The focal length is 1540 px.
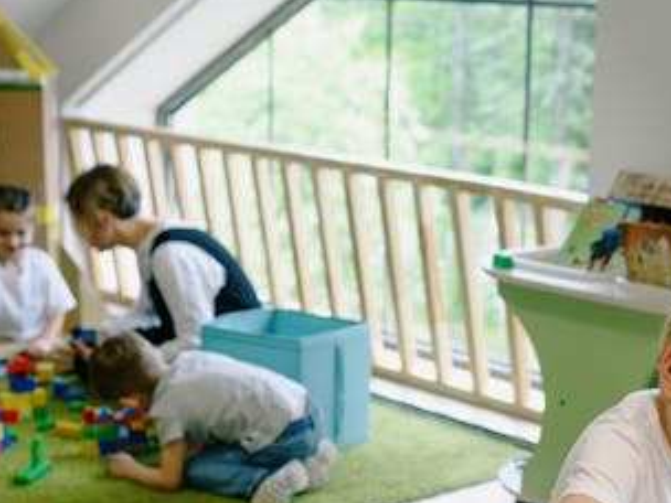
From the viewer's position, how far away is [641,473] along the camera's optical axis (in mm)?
1608

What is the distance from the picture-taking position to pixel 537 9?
16.6 feet

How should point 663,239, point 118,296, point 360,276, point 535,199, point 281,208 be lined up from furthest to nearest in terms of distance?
point 281,208 > point 118,296 > point 360,276 > point 535,199 > point 663,239

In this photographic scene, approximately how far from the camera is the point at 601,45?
386 centimetres

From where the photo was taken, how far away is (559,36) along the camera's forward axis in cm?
505

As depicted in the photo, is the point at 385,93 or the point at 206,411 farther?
the point at 385,93

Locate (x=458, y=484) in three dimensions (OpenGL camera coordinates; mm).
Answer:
(311, -592, -3885)

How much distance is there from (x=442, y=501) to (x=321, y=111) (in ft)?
7.86

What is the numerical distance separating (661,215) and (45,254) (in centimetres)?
242

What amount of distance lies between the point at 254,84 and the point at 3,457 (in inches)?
91.0

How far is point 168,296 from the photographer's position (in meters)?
4.26

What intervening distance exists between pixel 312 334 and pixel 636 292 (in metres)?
1.11

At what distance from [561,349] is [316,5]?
101 inches

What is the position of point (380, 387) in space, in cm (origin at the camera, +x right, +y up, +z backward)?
(14, -43, -489)

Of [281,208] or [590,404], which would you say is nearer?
[590,404]

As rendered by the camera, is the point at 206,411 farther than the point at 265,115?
No

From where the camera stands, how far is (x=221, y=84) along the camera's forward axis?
6.16 m

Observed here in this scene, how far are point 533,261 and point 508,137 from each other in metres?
1.97

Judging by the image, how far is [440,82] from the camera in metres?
5.52

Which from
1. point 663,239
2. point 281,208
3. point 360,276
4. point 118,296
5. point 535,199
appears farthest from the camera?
point 281,208

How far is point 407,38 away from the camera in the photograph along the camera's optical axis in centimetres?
543

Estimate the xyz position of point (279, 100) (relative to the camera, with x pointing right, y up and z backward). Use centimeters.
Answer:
(-21, 57, -591)

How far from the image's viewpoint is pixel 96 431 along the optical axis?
4132 mm
